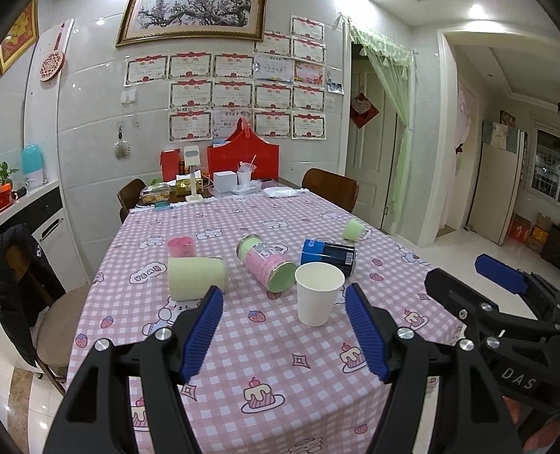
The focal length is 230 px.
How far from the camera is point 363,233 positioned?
676 mm

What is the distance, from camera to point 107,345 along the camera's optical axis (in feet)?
0.194

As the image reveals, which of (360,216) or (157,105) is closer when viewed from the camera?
(157,105)

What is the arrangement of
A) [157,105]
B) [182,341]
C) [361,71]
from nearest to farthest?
[182,341] → [157,105] → [361,71]

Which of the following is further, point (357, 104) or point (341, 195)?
point (357, 104)

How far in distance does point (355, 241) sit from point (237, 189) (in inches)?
24.38

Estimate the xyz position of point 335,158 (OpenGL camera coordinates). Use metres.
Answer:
(0.443, 0.552, -1.721)

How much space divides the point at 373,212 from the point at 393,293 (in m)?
2.281

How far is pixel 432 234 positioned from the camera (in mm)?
2145

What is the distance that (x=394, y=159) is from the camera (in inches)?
84.87

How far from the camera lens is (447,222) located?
106.58 inches

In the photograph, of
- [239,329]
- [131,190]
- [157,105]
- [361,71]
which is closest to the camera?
[239,329]

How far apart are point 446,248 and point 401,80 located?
74.97 inches

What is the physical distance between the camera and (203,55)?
1052mm

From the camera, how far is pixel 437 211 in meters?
2.007

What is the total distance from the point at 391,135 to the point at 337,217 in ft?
6.196

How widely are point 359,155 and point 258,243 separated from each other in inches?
92.30

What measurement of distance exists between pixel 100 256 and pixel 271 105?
5.301ft

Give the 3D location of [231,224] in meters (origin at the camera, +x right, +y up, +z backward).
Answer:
(-0.153, 0.009, -0.706)

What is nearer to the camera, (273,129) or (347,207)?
(347,207)

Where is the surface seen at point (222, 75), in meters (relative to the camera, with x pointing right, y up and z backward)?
(-0.366, 0.958, -1.157)

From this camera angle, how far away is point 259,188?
1017 mm

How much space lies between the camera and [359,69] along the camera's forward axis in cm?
202.1
